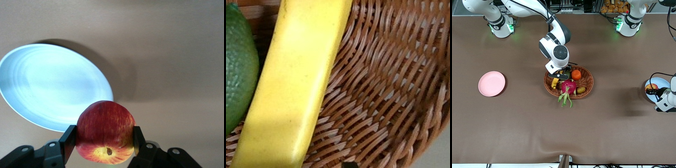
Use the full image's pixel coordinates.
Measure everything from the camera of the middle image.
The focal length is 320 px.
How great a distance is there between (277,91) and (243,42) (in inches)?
1.17

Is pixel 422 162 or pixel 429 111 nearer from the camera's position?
pixel 429 111

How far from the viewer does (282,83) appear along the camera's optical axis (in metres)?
0.158

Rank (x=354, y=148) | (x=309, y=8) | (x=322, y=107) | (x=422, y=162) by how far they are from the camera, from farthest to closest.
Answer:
(x=422, y=162) → (x=322, y=107) → (x=354, y=148) → (x=309, y=8)

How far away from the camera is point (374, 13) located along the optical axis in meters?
0.201

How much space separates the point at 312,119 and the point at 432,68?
0.222 ft

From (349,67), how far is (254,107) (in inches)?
2.91

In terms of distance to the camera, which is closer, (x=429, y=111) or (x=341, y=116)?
(x=429, y=111)

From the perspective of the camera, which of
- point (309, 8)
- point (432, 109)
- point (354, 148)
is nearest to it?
point (309, 8)

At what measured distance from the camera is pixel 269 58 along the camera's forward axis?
0.162 metres

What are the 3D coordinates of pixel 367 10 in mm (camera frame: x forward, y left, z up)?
(198, -18, 45)

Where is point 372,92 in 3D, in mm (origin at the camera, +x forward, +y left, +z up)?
(202, -20, -5)

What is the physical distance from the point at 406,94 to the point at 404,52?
0.077 feet

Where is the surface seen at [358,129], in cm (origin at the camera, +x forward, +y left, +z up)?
(19.9, -1.2, -2.6)

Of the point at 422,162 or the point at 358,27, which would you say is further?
the point at 422,162

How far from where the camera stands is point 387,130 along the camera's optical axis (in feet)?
0.620

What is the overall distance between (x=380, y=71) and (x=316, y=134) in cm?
5.5

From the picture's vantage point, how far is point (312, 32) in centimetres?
15.4

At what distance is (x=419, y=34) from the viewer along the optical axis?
18.0cm

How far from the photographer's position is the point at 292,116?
159 millimetres

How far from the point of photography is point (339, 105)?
210mm

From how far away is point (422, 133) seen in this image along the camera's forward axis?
0.176 meters

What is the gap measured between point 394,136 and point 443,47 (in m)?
0.055
